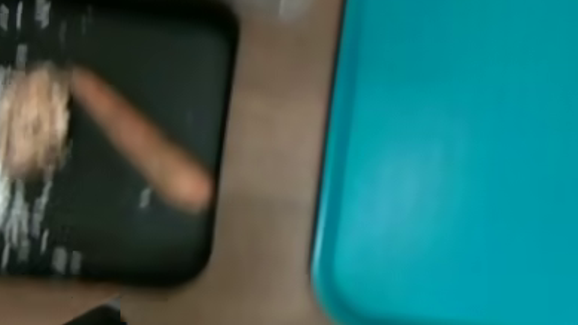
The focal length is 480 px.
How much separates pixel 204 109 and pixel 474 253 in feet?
0.689

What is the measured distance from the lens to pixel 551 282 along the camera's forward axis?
0.320 m

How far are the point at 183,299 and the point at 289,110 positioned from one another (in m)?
0.140

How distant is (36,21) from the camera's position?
0.342 metres

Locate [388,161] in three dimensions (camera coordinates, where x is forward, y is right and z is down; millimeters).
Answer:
(330, 70, -1)

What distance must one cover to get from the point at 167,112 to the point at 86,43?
0.229 feet

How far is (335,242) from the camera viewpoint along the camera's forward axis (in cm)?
32.1

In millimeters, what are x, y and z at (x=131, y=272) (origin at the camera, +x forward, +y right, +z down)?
(316, -96, 68)

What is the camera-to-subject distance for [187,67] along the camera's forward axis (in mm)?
339

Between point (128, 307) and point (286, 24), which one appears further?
point (286, 24)

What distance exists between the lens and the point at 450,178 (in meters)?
0.330

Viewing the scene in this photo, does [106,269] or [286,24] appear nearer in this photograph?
[106,269]

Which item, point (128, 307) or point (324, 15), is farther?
point (324, 15)

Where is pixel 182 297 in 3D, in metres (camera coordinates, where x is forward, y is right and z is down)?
(0.314, -0.066, 0.085)

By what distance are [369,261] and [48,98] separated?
228mm

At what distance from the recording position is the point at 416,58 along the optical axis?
0.344 meters

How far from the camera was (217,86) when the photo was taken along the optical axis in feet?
1.106

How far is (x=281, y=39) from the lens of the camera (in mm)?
346

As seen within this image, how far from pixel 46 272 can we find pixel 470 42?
1.062ft

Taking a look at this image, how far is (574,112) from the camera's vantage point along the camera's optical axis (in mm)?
339

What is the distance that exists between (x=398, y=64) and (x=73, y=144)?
223 mm
